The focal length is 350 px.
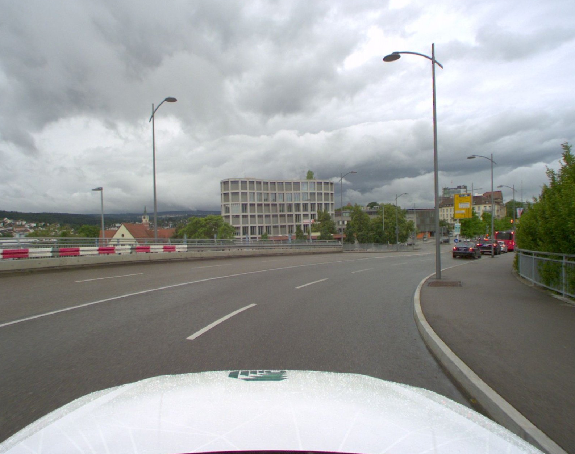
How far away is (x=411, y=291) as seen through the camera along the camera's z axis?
1109 cm

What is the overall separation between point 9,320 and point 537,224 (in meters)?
11.5

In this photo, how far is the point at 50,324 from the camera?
5491 mm

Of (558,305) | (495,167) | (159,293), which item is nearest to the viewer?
(558,305)

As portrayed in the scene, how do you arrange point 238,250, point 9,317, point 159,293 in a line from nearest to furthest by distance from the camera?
1. point 9,317
2. point 159,293
3. point 238,250

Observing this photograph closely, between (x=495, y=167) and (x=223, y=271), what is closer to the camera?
(x=223, y=271)

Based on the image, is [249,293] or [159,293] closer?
[159,293]

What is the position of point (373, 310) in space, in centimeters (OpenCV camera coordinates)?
(181, 180, 785)

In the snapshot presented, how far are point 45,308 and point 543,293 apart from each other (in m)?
11.3

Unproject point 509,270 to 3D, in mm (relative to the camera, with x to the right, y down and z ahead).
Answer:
(9137, 1842, 15692)

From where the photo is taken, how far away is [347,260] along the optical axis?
77.2 feet

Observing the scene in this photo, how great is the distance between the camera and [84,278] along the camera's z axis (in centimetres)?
1106

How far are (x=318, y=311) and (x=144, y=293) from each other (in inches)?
182

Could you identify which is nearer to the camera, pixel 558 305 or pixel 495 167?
pixel 558 305

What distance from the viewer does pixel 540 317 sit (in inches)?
252

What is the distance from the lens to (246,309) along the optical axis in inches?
287

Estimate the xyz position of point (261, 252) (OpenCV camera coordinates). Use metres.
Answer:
(-2.15, 1.95, 26.81)

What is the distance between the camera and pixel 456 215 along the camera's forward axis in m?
56.4

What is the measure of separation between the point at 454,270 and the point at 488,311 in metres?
10.2

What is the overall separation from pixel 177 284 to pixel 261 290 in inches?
113

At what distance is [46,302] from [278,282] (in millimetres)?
6771

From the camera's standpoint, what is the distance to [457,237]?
55.0 metres

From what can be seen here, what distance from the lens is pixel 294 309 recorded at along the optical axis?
7626 millimetres
